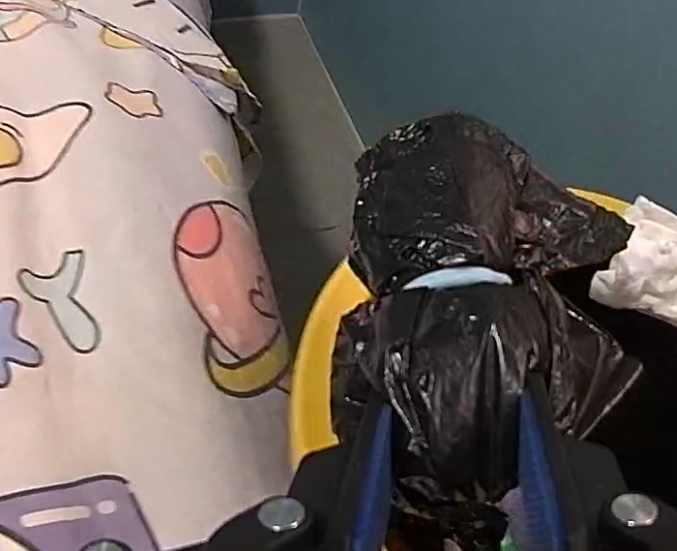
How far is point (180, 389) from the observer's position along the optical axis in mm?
288

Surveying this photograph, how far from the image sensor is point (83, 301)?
31.5 centimetres

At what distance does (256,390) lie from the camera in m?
0.32

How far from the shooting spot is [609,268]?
215 millimetres

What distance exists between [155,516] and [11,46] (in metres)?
0.41

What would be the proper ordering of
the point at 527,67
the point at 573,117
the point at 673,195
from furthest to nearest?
the point at 527,67 > the point at 573,117 > the point at 673,195

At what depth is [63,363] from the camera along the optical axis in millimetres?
285

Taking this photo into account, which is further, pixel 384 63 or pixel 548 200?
pixel 384 63

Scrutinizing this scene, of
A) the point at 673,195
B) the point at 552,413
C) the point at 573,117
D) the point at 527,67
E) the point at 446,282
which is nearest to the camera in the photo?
the point at 552,413

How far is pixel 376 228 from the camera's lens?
0.15 metres

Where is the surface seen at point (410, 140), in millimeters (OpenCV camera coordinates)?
(20, -38, 165)

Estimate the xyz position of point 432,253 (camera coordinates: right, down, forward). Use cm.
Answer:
(2.2, -0.5, 13.9)

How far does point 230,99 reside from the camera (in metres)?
0.54

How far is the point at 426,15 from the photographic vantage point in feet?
2.73

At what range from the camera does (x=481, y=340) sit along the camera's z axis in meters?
0.12

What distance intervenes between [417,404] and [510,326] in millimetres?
26

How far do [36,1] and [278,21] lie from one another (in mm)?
1180

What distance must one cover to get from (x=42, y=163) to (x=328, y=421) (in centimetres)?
28.0

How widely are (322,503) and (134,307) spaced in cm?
25.6

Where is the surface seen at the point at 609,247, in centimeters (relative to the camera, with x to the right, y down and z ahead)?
(8.1, -0.8, 16.5)

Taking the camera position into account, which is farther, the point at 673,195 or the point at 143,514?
the point at 673,195

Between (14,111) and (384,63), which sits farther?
(384,63)

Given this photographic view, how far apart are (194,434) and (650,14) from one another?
46.1 centimetres
